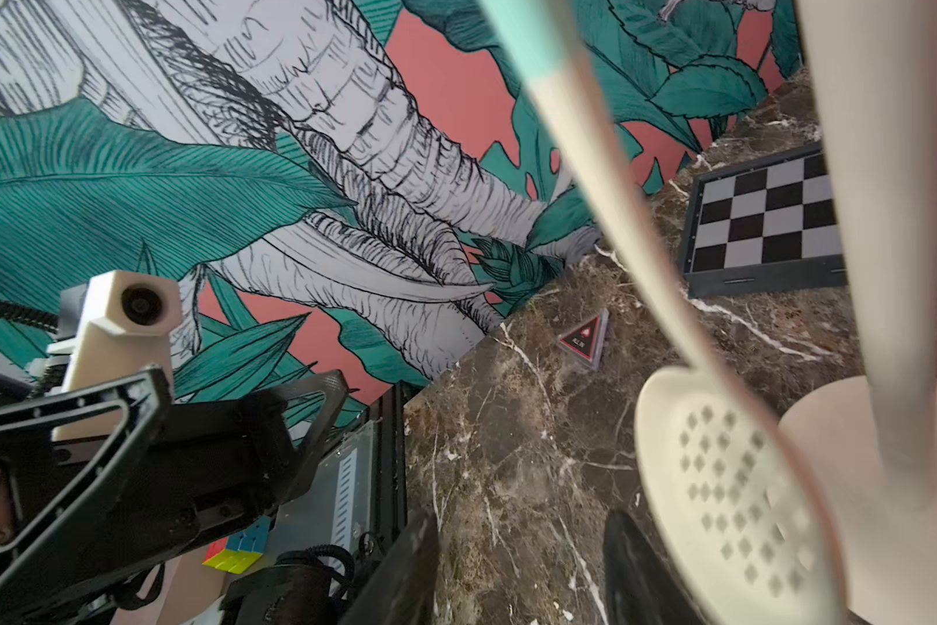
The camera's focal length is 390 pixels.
Along the approach axis only, how far from the fingertips to the small triangular badge? Answer in a sentence. Only counting the approach direction, the small triangular badge is forward of the fingertip plane by 12.1 inches.
Would moving the gripper 6 inches in its pointing direction leave it still before the chessboard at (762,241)? True or false? True
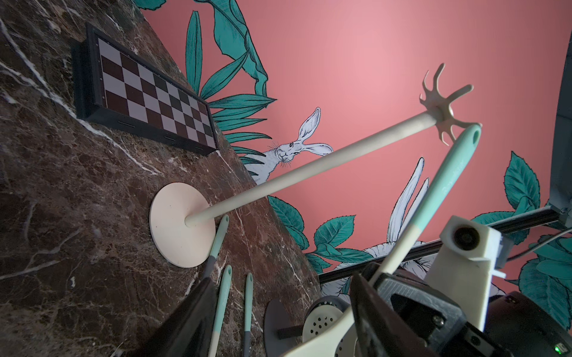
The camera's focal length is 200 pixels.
Along the approach axis only, how far from the fingertips to the checkerboard tile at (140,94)? Answer in a sentence. Only counting the approach direction, the checkerboard tile is forward of the fingertip plane by 10.6 inches.
